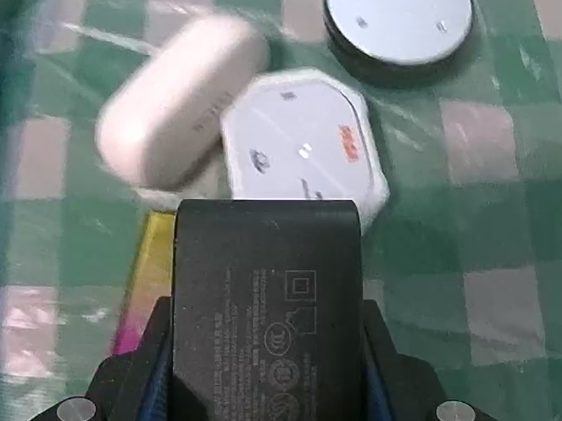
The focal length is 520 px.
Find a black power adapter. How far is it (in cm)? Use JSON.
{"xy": [267, 353], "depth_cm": 9.9}
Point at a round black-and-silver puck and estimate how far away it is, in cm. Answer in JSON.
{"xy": [400, 7], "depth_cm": 17.3}
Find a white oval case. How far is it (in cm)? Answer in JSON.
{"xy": [183, 109], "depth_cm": 16.3}
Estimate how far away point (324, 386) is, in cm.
9.7
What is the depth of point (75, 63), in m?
0.21
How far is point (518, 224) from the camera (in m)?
0.16
